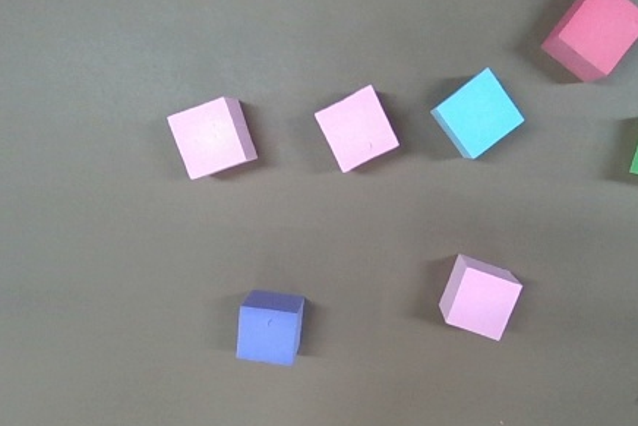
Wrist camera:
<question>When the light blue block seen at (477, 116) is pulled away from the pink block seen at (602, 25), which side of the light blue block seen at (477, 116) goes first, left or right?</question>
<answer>left</answer>
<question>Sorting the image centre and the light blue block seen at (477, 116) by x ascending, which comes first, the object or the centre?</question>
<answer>the centre</answer>
